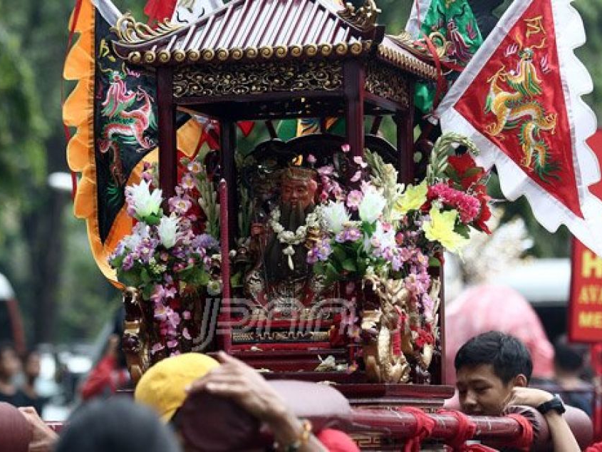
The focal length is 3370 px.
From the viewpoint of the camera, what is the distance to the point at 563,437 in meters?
14.1

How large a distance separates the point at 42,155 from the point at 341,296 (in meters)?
25.9

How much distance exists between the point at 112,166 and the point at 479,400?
2.77m

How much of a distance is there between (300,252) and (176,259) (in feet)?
1.93

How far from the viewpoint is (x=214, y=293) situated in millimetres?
14486

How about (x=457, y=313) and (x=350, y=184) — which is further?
(x=457, y=313)

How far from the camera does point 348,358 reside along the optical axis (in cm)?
1361

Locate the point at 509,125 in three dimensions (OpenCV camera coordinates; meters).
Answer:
(0.96, -0.46, 15.48)

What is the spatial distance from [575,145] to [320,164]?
1178 millimetres

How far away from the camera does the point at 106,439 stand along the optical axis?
6.95 meters

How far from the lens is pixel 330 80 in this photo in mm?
13820

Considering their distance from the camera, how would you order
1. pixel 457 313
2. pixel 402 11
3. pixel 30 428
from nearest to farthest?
pixel 30 428, pixel 402 11, pixel 457 313

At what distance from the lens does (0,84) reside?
121ft

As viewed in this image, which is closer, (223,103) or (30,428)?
(30,428)

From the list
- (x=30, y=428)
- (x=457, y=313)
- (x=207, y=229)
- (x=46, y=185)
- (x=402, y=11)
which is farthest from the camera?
(x=46, y=185)

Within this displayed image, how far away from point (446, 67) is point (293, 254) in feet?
5.27

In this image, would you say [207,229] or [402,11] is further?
[402,11]

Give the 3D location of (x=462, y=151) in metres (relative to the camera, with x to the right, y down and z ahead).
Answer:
(0.73, -0.34, 15.37)

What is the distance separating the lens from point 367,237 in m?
13.4

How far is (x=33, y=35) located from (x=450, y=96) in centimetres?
4122

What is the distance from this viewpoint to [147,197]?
14182 millimetres

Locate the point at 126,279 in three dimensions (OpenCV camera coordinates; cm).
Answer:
(-75, 23, 1454)

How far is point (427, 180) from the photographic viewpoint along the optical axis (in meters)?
15.0
